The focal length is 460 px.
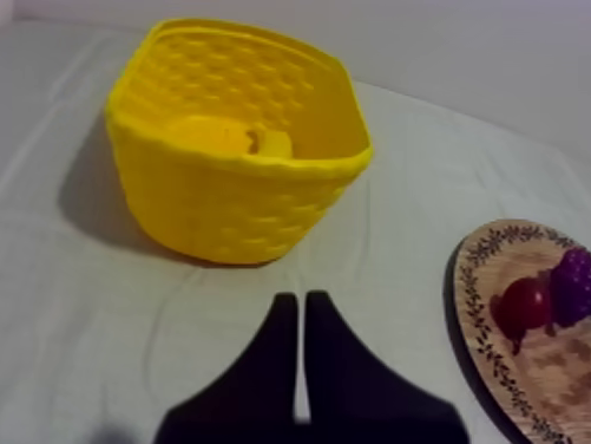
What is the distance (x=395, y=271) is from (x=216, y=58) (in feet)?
0.90

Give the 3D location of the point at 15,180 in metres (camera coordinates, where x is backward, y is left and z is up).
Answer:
(-0.369, 0.262, 0.040)

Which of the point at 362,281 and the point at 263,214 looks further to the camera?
the point at 362,281

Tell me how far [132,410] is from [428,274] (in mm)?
292

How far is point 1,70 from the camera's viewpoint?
1.612 ft

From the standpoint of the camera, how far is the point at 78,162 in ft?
1.34

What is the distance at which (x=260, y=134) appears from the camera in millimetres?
485

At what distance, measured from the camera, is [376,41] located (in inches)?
26.42

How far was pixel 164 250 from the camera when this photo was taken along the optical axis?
0.36 metres

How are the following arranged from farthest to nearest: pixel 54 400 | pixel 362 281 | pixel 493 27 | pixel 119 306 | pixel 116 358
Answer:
pixel 493 27
pixel 362 281
pixel 119 306
pixel 116 358
pixel 54 400

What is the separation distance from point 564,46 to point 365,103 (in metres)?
0.39

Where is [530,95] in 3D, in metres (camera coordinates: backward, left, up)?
(-0.716, -0.420, 0.227)

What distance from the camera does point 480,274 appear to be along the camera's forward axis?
427 millimetres

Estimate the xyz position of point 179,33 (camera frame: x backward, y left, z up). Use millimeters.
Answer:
(-402, 111, 181)

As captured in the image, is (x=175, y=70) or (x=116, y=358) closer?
(x=116, y=358)

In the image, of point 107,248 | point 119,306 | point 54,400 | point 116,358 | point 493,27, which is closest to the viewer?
point 54,400

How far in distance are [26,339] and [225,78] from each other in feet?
1.05

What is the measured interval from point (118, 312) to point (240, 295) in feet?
0.31

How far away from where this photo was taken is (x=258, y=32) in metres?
0.43

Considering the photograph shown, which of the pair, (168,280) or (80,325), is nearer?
(80,325)

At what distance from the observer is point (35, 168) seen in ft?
1.27

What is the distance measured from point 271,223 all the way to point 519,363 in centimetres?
25.3

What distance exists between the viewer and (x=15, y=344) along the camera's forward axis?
0.26 meters
